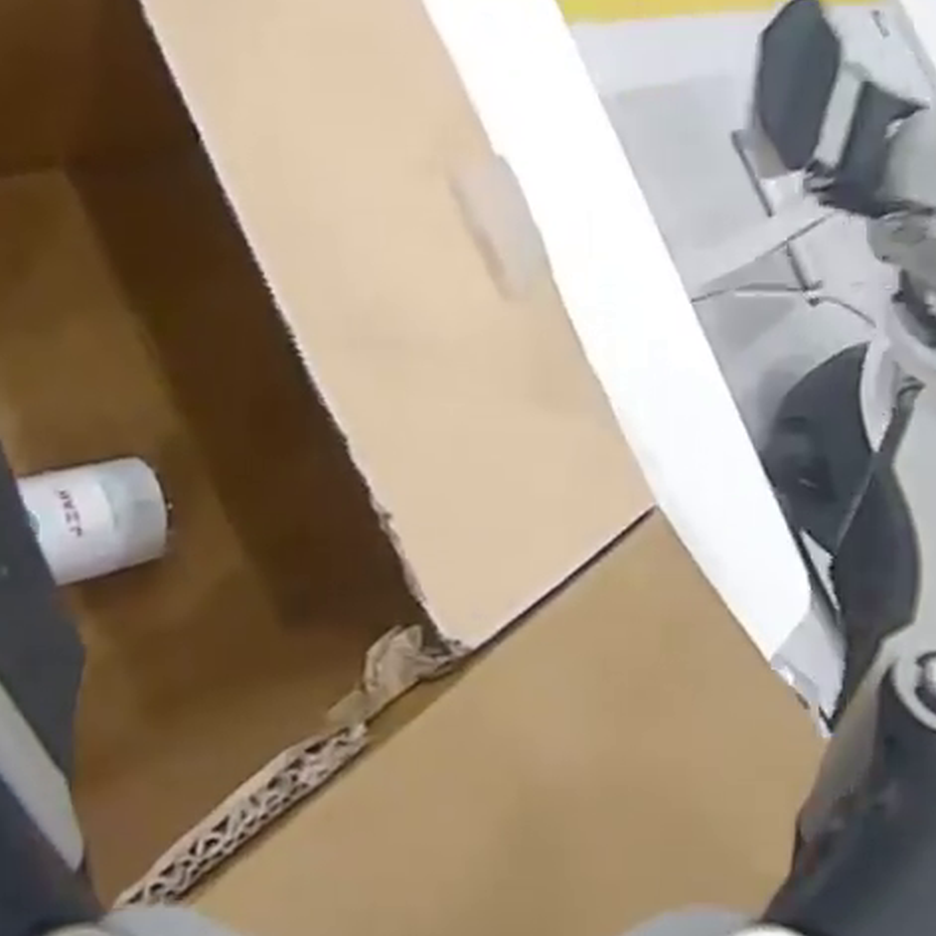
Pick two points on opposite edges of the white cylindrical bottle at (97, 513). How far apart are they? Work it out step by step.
True size ≈ 3.9 cm
Endpoints: (86, 465), (111, 575)
Size in pixels = √((111 − 86)² + (575 − 465)²) = 113 px
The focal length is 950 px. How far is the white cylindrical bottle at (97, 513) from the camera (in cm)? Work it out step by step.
Depth = focal length × true size ÷ size in pixels = 950 × 3.9 ÷ 113 = 32.8 cm
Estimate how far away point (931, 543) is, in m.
0.10
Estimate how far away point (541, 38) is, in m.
0.73
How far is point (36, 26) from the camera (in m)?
0.30
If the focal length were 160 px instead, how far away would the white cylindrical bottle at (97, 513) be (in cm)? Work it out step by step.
Depth = focal length × true size ÷ size in pixels = 160 × 3.9 ÷ 113 = 5.5 cm
